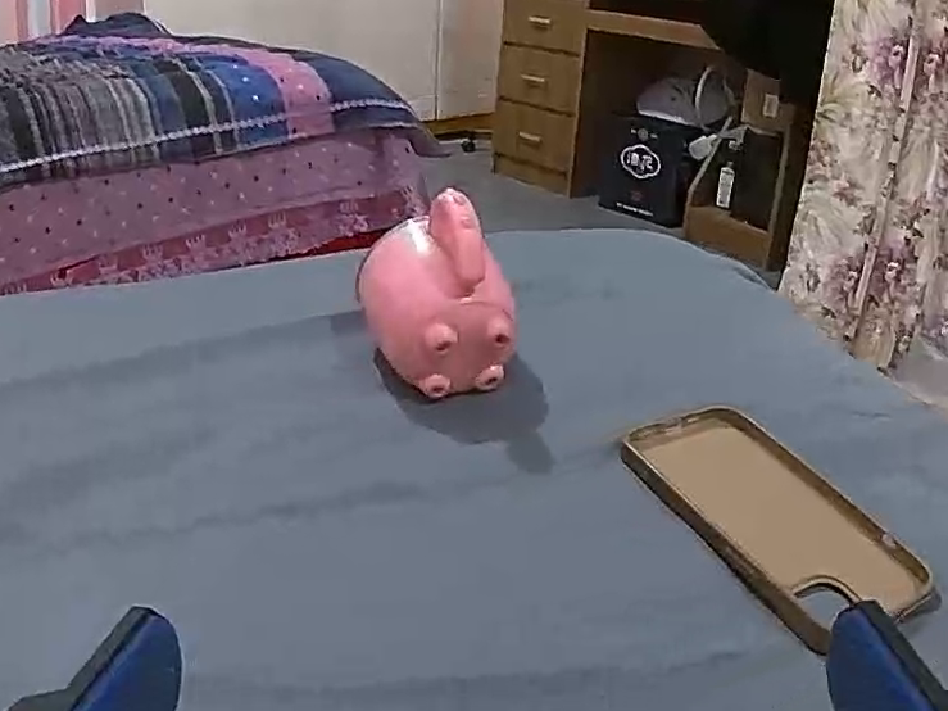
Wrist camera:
Q: Would the part of the tan phone case at <772, 517> survive a crop that discards the left half of the image?
A: yes
Q: To retreat from the tan phone case at <772, 517>, should a gripper at the image's centre head right or left in the picture?
A: left
